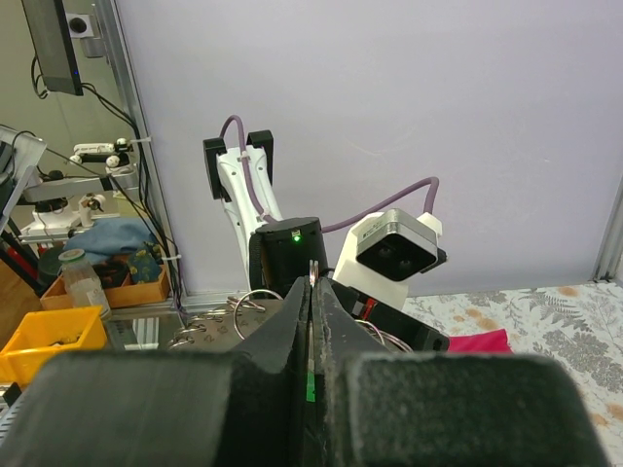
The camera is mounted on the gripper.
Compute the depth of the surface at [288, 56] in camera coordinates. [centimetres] 69.9 cm
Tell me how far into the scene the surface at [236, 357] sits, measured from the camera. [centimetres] 3.5 cm
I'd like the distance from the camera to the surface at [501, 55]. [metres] 0.709 m
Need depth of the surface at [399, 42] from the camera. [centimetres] 69.4 cm
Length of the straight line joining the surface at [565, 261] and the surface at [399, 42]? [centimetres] 64.7 cm
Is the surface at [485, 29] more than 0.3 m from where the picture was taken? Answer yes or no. yes
